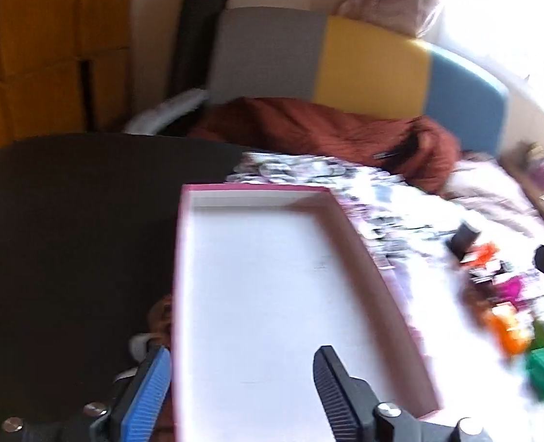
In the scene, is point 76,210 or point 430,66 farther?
point 430,66

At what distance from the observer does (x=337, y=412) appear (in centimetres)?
7.7

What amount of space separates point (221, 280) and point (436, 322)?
234 mm

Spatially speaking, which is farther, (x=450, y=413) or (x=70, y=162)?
(x=70, y=162)

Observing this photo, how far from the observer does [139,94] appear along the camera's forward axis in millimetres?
1327

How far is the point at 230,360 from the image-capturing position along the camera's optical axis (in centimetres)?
21.0

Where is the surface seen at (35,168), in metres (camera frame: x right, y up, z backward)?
(-0.443, 0.123, -0.436)

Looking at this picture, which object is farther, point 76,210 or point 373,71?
point 373,71

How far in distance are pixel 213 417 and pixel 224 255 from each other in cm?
16.5

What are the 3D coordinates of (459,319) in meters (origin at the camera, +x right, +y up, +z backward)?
(0.223, -0.103, -0.287)

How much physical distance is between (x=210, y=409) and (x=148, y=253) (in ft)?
0.589

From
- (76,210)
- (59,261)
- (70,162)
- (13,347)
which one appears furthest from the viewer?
(70,162)

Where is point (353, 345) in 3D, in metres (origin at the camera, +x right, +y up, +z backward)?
(0.073, -0.105, -0.237)

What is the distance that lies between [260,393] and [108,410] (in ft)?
0.503

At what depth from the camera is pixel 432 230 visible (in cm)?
42.6

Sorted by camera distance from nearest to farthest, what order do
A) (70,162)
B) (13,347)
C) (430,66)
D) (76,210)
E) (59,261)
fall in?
(13,347)
(59,261)
(76,210)
(70,162)
(430,66)

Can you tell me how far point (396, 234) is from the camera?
39.8cm

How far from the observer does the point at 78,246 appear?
0.290m

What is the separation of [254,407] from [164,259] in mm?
177

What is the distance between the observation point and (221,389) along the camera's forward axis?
0.618 ft

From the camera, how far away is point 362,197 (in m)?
0.462

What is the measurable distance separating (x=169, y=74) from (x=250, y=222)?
102.3 centimetres

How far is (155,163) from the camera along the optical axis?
1.530ft
